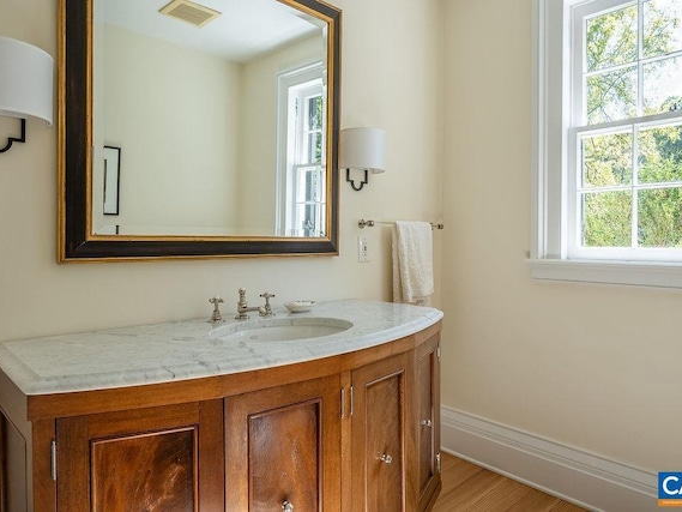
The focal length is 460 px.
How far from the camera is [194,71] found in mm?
1625

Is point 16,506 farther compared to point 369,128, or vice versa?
point 369,128

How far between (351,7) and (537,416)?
2.13 metres

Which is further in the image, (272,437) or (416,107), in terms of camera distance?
(416,107)

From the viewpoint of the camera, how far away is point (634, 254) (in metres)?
1.96

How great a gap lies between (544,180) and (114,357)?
6.36 feet

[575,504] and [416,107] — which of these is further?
[416,107]

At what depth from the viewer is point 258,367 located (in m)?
1.10

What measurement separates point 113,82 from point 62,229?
1.55 ft

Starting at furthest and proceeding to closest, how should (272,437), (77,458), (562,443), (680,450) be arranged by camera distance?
(562,443) → (680,450) → (272,437) → (77,458)

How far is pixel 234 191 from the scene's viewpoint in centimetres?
174

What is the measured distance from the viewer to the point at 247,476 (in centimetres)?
111

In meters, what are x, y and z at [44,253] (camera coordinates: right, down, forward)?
(-0.83, -0.01, 1.33)

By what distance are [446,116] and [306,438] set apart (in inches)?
79.0

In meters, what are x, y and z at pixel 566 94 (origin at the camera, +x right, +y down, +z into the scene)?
(1.06, -0.76, 2.13)

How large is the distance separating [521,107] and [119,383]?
212 centimetres

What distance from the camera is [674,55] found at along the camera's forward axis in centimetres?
185

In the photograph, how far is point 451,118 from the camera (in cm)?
259

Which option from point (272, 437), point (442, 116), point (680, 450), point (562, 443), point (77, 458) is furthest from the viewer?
point (442, 116)

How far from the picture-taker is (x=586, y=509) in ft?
6.62

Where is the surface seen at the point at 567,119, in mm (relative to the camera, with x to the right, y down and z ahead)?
(1065, -642, 2139)

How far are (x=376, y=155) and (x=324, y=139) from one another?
24cm

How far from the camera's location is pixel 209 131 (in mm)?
1664
